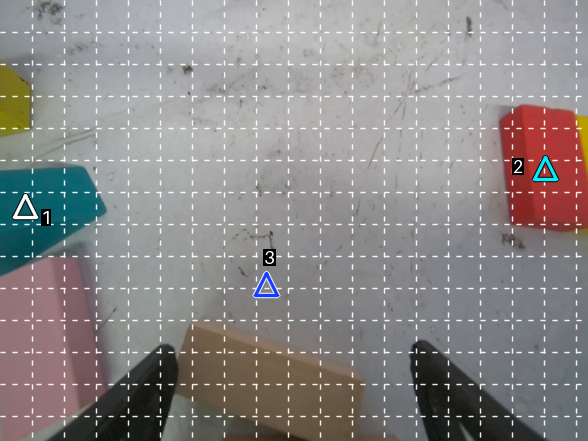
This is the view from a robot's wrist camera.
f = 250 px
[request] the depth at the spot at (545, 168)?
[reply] about 125 millimetres
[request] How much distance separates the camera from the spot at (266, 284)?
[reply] about 123 millimetres
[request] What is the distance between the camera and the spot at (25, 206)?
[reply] about 106 millimetres
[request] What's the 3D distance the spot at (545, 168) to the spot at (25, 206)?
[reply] about 243 millimetres
